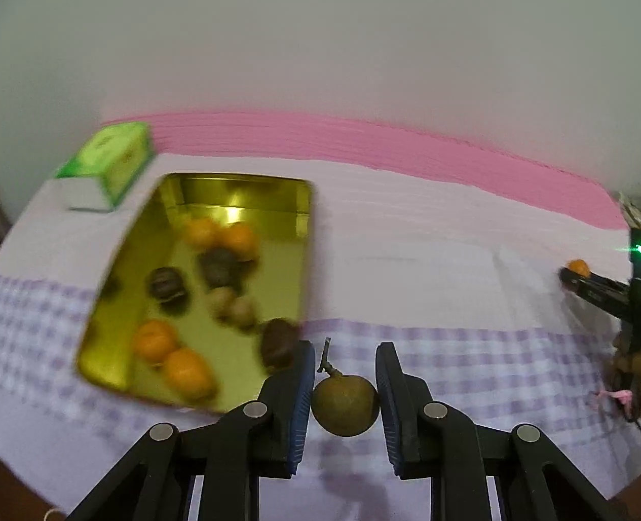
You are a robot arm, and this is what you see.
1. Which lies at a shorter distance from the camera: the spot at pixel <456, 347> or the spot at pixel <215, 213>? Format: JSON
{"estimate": "spot at pixel <456, 347>"}
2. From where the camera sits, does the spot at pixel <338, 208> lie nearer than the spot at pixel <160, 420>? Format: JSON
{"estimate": false}
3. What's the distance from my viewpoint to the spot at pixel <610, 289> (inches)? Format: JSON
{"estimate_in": 9.5}
